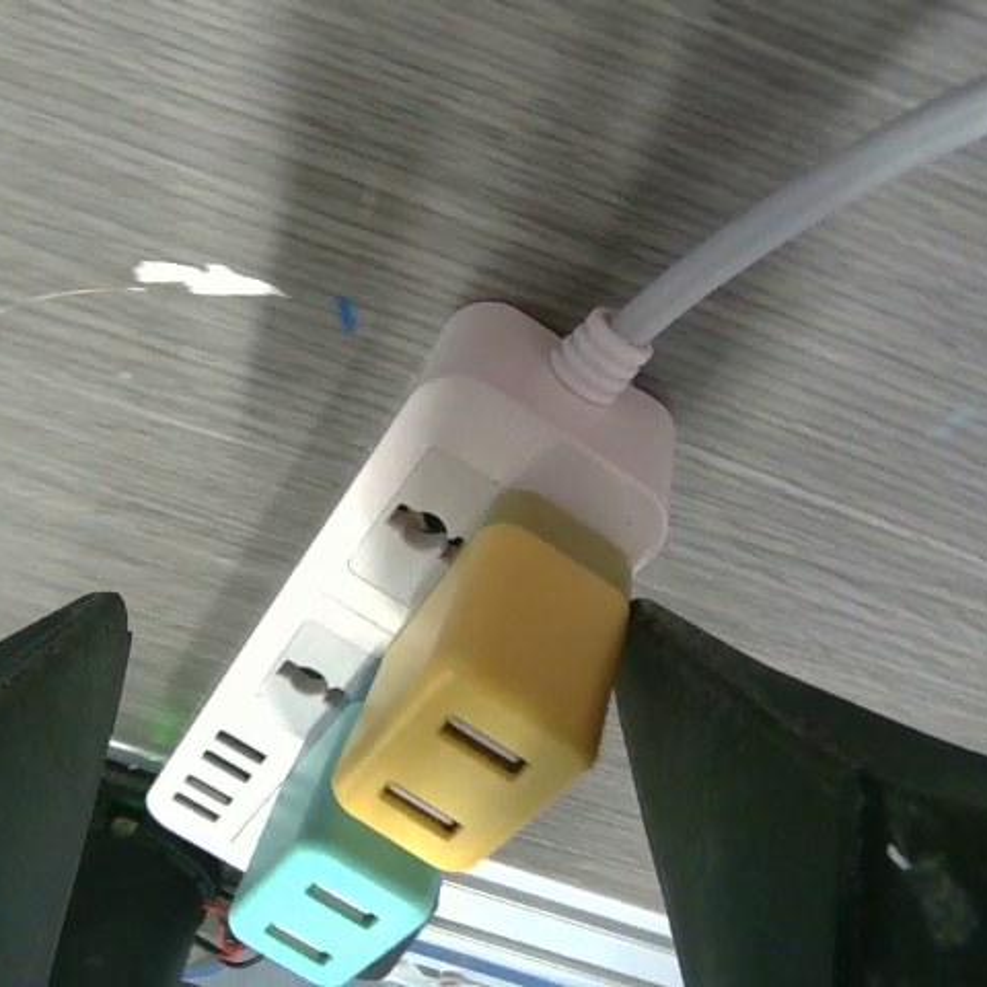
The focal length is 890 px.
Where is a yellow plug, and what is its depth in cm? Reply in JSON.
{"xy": [471, 745], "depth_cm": 12.2}
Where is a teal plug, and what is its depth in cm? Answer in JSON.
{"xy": [338, 893], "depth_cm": 14.8}
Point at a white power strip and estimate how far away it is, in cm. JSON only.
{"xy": [490, 432], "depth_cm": 14.1}
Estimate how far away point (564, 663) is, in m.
0.122
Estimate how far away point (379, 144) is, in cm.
14.9
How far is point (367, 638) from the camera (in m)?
0.163
